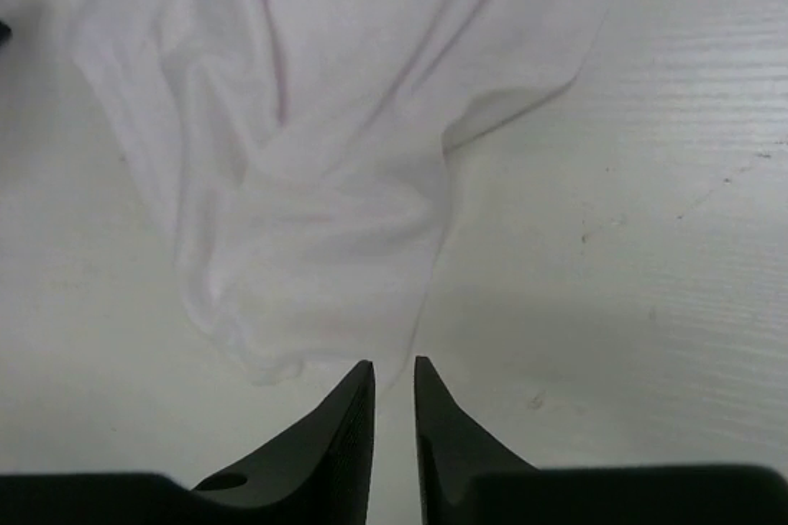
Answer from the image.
Query: left or right of the jaws: the white garment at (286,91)
Result: Left
Query: Distance of the white garment from the lens? Round it.
Result: 0.23 m
